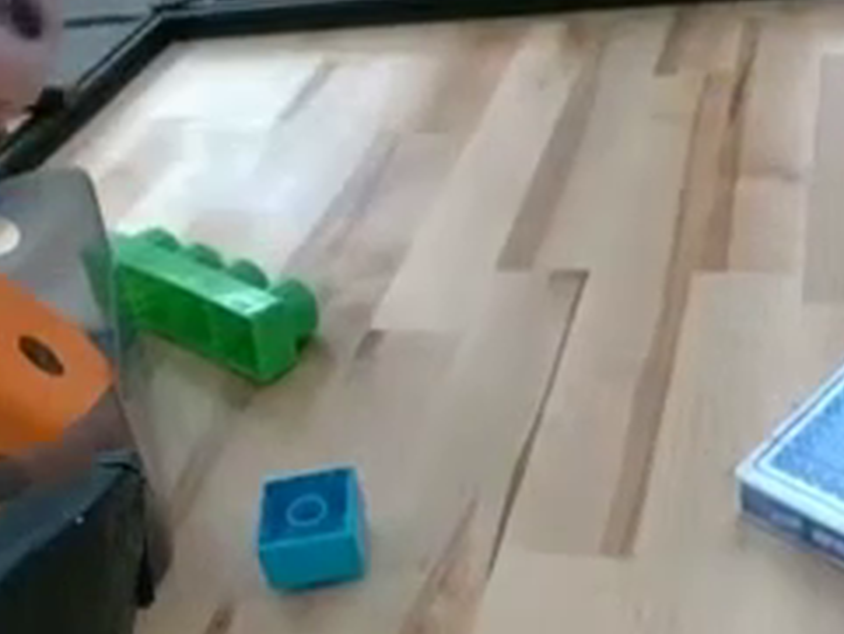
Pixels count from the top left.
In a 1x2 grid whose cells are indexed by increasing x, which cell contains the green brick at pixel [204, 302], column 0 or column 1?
column 0
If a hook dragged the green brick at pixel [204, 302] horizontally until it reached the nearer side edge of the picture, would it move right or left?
left
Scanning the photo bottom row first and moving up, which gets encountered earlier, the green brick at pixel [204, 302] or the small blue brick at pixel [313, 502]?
the small blue brick
